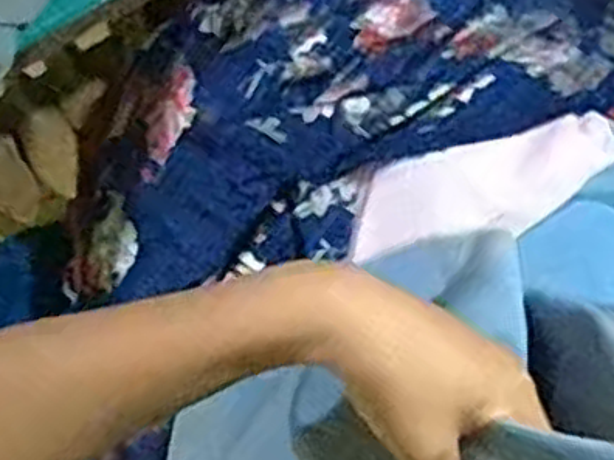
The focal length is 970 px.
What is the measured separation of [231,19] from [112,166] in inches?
9.86

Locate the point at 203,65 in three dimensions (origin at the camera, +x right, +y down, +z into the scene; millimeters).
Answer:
(-115, -181, 1075)

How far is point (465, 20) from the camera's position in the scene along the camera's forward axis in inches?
40.54

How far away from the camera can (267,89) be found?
1.04 meters

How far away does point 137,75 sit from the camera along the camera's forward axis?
1162mm

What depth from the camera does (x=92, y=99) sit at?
4.421 feet

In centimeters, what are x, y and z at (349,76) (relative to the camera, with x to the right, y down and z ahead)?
(4.3, -15.8, 101.6)

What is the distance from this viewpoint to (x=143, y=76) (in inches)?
45.36

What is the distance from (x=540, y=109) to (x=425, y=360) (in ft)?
2.15

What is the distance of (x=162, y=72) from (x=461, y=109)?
350mm

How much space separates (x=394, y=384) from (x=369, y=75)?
697 millimetres

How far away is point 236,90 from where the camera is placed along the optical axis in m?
1.05

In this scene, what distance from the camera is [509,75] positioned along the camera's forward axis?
982mm

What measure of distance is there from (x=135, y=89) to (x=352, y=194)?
0.32m

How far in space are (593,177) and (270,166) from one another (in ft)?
1.09

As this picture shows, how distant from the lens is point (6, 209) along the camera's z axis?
1.36 meters

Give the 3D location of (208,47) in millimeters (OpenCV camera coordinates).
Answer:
(-110, -202, 1075)

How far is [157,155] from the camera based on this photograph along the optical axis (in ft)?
3.62
